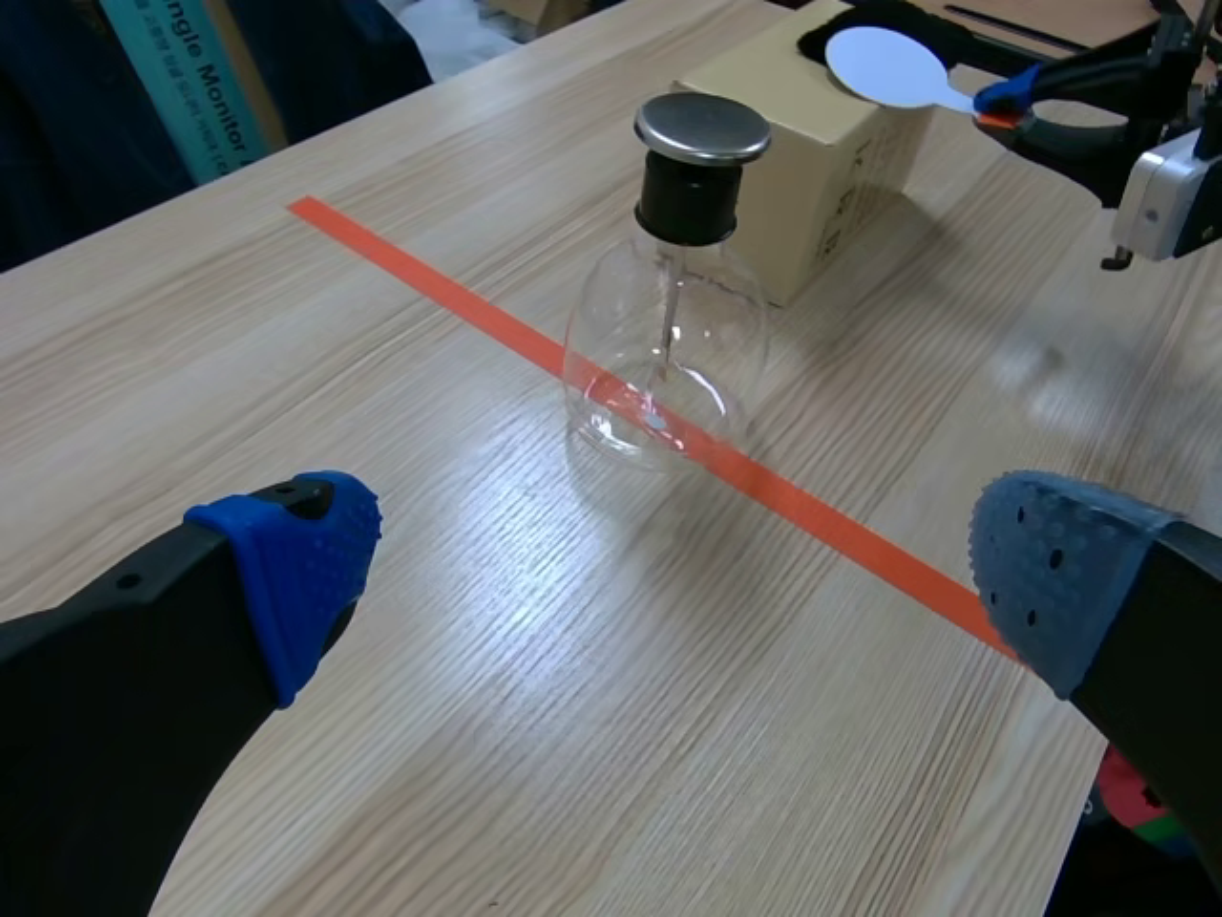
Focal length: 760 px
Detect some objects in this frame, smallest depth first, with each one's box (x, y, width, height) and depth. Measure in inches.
1. clear glass bottle: [565, 94, 204, 376]; 12.2 in
2. orange tape strip: [288, 197, 726, 460]; 13.3 in
3. beige cardboard box: [676, 0, 256, 306]; 14.8 in

